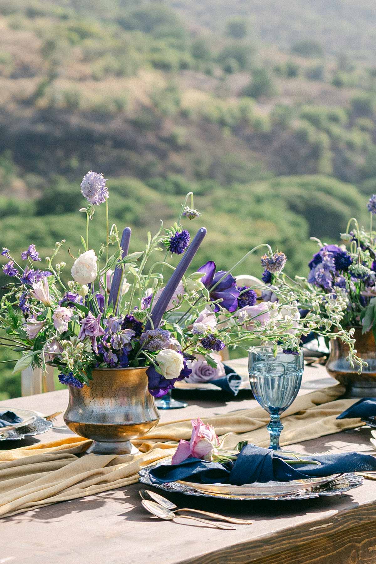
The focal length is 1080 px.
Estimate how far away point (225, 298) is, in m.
1.830
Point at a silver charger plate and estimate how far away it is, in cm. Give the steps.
Pixel: (269, 494)
Edges: (142, 483), (362, 483)
Size in pixels = 362 − 142 = 220 px
Real size ≈ 32.3 cm
Distance = focal length × real size / size in pixels = 1080 × 32.3 / 220 = 158.6 cm
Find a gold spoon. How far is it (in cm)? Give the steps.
Pixel: (173, 506)
Edges: (140, 494), (249, 524)
Size in pixels = √((249 − 140)² + (524 − 494)²) = 113 px
Real size ≈ 16.7 cm
Distance = focal length × real size / size in pixels = 1080 × 16.7 / 113 = 159.6 cm
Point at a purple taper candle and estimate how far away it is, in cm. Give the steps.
Pixel: (175, 279)
Edges: (147, 330), (203, 227)
Size in pixels = √((203 − 147)² + (330 − 227)²) = 117 px
Real size ≈ 19.3 cm
Distance = focal length × real size / size in pixels = 1080 × 19.3 / 117 = 178.2 cm
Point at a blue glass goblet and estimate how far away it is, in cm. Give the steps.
Pixel: (275, 383)
Edges: (273, 347), (276, 450)
Size in pixels = √((276 − 273)² + (450 − 347)²) = 103 px
Real size ≈ 16.9 cm
Distance = focal length × real size / size in pixels = 1080 × 16.9 / 103 = 177.2 cm
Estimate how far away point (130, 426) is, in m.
1.742
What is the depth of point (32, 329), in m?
1.721
